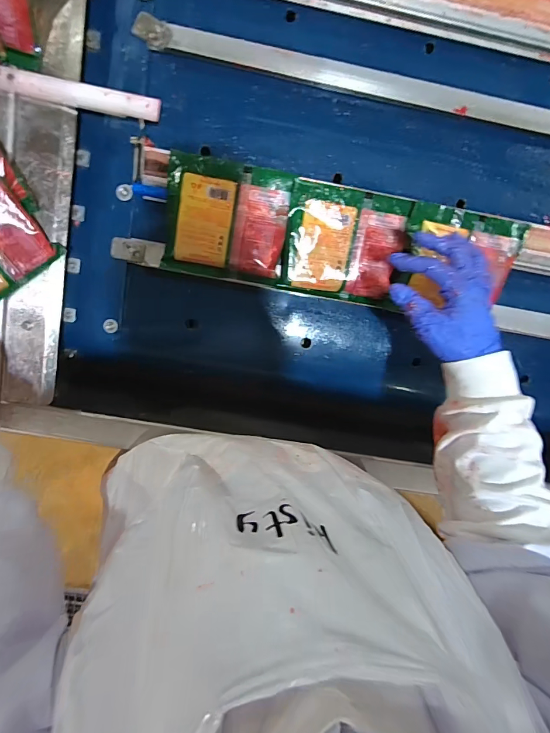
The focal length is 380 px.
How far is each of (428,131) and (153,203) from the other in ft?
1.127

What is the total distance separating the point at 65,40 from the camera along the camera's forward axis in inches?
15.21

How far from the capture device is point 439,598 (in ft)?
0.797

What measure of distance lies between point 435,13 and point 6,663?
0.663 metres

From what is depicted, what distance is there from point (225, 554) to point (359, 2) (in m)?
0.561

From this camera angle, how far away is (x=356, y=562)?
230 millimetres

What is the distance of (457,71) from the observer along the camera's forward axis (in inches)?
18.03

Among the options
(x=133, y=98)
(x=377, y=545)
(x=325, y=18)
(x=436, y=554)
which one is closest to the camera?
(x=377, y=545)

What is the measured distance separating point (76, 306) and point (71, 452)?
0.912 meters

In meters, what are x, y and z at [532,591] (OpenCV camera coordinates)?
(0.185, 0.161, 0.292)

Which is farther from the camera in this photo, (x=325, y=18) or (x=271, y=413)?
(x=271, y=413)

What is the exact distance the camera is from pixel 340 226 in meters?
0.458

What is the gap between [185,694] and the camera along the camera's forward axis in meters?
0.148

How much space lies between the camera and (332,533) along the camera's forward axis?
10.07 inches

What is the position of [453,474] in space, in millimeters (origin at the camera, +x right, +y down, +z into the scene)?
(183, 110, 410)

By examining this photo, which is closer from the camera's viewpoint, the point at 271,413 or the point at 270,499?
the point at 270,499

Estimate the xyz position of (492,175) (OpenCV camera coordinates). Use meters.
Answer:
(0.270, -0.239, 0.485)

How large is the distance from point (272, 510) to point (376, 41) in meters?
0.518

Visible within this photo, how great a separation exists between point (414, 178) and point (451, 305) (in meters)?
0.201

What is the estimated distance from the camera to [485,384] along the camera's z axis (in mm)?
381

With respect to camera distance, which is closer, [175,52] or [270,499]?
[270,499]

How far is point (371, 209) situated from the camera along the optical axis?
457mm

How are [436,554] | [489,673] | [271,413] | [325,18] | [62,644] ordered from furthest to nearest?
[271,413] > [325,18] > [436,554] > [489,673] > [62,644]
